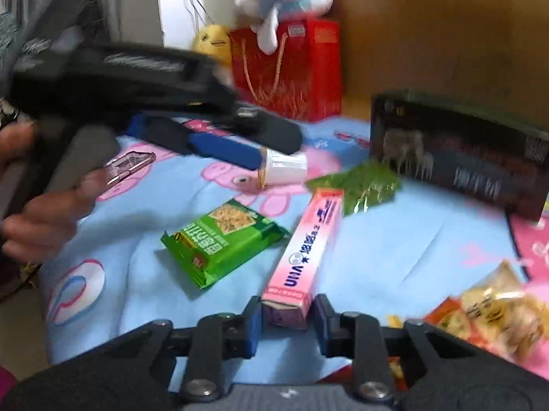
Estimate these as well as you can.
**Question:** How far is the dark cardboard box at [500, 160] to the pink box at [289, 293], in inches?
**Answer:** Roughly 9 inches in a straight line.

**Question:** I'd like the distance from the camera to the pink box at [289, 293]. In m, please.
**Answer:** Around 0.14 metres.

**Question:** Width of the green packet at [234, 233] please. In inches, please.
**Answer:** Looks like 3 inches.

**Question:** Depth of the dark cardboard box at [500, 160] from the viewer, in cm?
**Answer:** Roughly 21 centimetres.

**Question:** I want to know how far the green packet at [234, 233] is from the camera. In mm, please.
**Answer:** 196 millimetres or so.

